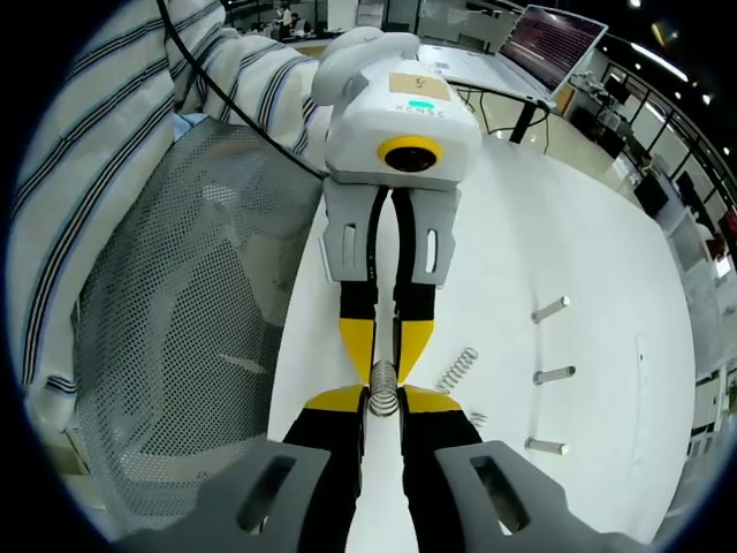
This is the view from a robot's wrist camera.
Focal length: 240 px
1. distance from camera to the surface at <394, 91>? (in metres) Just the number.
0.072
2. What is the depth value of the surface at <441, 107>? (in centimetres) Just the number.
7.2
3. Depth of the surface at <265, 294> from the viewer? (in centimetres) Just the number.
25.2
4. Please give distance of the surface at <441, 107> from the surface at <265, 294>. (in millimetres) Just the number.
247
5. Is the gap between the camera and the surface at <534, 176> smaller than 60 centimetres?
Yes
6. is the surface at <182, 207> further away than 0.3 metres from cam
No
